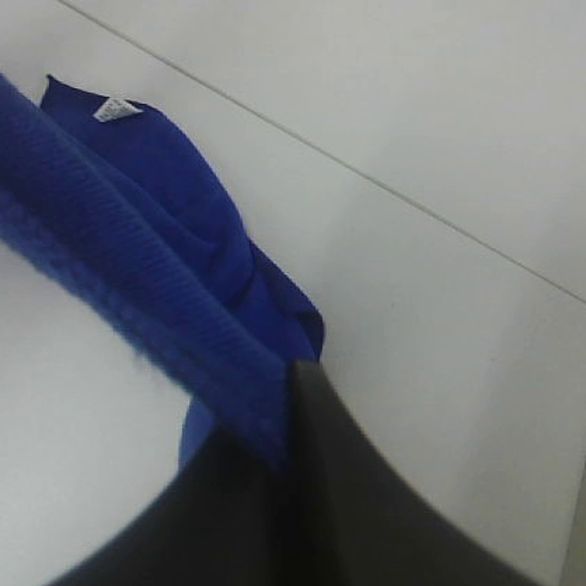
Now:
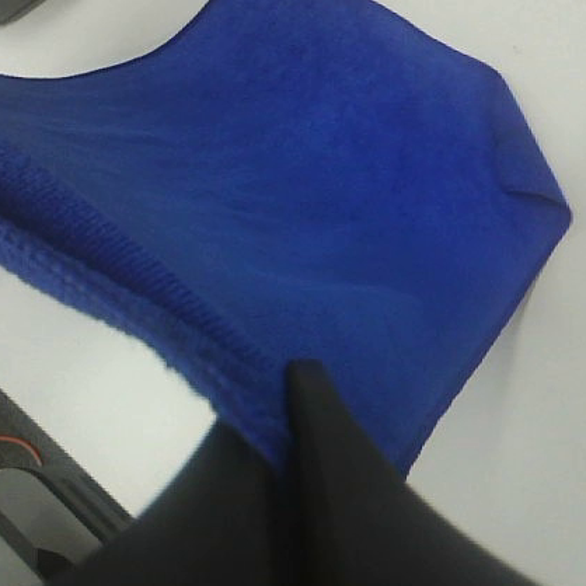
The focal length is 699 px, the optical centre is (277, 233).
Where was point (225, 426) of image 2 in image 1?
on the gripper
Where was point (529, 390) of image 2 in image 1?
out of view
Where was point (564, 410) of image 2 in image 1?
out of view
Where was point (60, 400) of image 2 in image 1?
out of view
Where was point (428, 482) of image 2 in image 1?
out of view
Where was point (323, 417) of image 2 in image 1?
on the gripper
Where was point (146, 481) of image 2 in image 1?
out of view
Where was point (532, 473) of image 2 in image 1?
out of view
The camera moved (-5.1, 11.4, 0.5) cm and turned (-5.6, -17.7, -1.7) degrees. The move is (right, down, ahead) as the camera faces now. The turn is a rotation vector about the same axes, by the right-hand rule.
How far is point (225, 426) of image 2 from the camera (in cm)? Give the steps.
Same point in image 1: it moves with the camera, so can't triangulate
Estimated depth ~ 9.4 cm
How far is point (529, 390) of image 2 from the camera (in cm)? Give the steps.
Same point in image 1: out of view, so can't triangulate
Estimated depth ~ 45.8 cm
